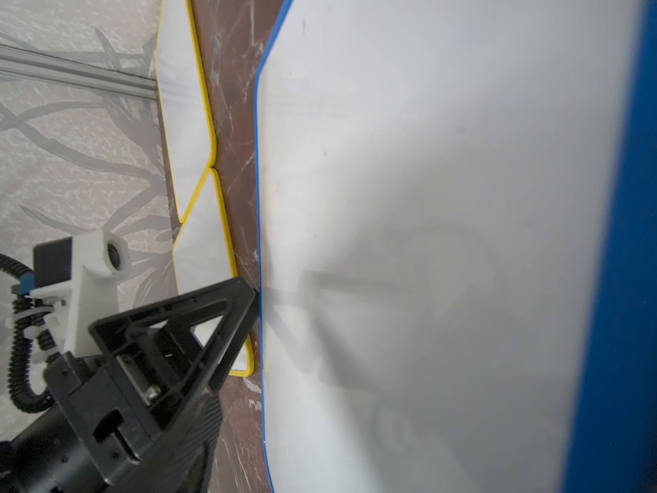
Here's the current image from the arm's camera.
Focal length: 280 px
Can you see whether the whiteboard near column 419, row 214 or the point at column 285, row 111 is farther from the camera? point at column 285, row 111
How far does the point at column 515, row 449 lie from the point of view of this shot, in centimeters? 9.5
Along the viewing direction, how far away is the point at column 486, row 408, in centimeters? 10.1
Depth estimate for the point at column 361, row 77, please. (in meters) 0.120
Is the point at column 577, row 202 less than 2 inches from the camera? no
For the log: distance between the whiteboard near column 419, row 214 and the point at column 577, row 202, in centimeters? 4.6
